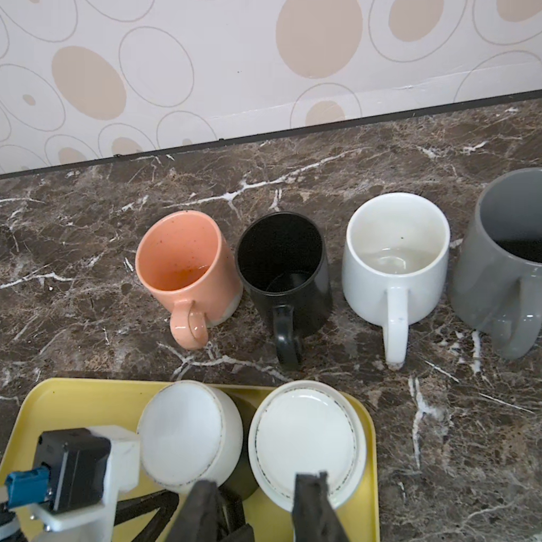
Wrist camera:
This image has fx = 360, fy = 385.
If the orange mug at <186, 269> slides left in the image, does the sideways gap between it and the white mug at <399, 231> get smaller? no
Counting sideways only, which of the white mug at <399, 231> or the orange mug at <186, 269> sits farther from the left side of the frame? the white mug
